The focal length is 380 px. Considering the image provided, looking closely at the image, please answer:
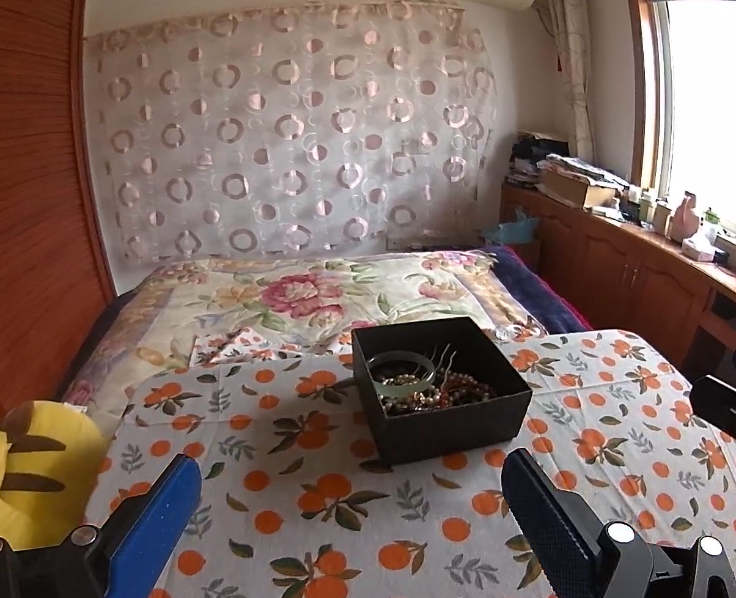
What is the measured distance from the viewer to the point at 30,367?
62.5cm

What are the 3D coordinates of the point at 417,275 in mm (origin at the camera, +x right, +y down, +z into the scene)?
(176, -86, 1340)

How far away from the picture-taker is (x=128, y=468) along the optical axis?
261mm

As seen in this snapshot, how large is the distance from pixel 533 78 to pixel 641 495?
2517mm

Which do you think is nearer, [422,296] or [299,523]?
[299,523]

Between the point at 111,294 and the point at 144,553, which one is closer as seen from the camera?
the point at 144,553

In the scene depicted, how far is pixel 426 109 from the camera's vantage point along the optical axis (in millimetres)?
1959

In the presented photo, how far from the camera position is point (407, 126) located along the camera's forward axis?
1994 mm

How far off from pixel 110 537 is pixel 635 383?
497 mm

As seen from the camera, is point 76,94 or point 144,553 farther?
point 76,94

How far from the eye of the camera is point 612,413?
0.327 m

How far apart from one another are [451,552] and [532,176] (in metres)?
2.224

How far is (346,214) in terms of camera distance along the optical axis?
7.107 ft

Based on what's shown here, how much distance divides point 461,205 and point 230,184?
4.466 feet

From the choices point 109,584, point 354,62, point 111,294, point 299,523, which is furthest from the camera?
point 354,62

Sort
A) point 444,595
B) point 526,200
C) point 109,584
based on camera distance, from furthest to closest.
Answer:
point 526,200, point 444,595, point 109,584

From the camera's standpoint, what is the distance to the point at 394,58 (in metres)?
1.808

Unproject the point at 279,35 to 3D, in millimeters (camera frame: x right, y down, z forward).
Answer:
(-454, -1460, 1646)

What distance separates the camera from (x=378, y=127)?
1.976 m

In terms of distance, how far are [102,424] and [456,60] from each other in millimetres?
2335

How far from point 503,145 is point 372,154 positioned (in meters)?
0.840

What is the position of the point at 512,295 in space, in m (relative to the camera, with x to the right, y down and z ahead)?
(0.505, -0.022, 1.251)

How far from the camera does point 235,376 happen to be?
386 millimetres
